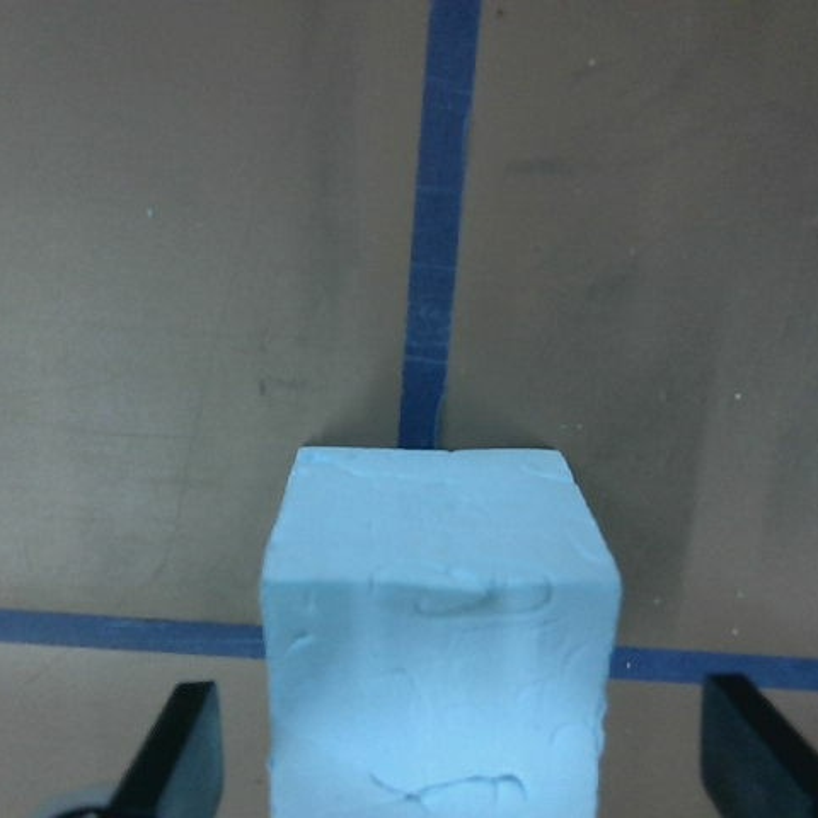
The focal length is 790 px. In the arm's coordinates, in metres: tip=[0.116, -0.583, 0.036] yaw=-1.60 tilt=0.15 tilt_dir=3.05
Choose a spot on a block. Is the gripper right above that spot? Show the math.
Block: pixel (435, 631)
Spot straight below the gripper: (455, 694)
Gap right in the image: about -0.005 m
Gap up in the image: about 0.028 m
Image right, in the arm's axes = (cos(yaw), sin(yaw)) = (cos(-1.60), sin(-1.60)) = (-0.029, -1.000)
Image up, in the arm's axes = (-sin(yaw), cos(yaw)) = (1.000, -0.029)
Move = gap right * image right + gap up * image up = -0.005 * (-0.029, -1.000) + 0.028 * (1.000, -0.029) = (0.028, 0.004) m
New position = tip + move = (0.116, -0.583) + (0.028, 0.004) = (0.144, -0.579) m
Length of the move = sqrt(0.028^2 + 0.004^2) = 0.028 m
Lined up (within 0.02 m)? 0.028 >= 0.02, so no
